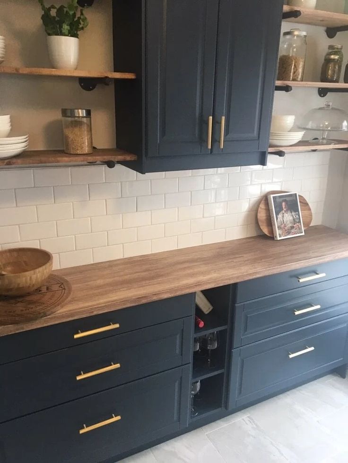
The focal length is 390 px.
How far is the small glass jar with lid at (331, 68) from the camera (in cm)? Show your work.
Endpoints: (330, 54), (330, 82)
Actual span ≈ 15.8 cm
Span in pixels = 82 − 54 = 28 px
Depth = focal length × actual span / span in pixels = 390 × 15.8 / 28 = 220.1 cm
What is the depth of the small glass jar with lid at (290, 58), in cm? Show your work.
Endpoints: (294, 29), (289, 81)
Actual span ≈ 27.5 cm
Span in pixels = √((294 − 289)² + (81 − 29)²) = 52 px
Depth = focal length × actual span / span in pixels = 390 × 27.5 / 52 = 206.2 cm
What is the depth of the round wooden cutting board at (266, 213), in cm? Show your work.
Endpoints: (256, 214), (312, 214)
Actual span ≈ 34.5 cm
Span in pixels = 312 − 256 = 56 px
Depth = focal length × actual span / span in pixels = 390 × 34.5 / 56 = 240.3 cm
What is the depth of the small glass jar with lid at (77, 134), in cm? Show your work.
Endpoints: (75, 108), (78, 154)
Actual span ≈ 19.1 cm
Span in pixels = √((78 − 75)² + (154 − 108)²) = 46 px
Depth = focal length × actual span / span in pixels = 390 × 19.1 / 46 = 161.9 cm
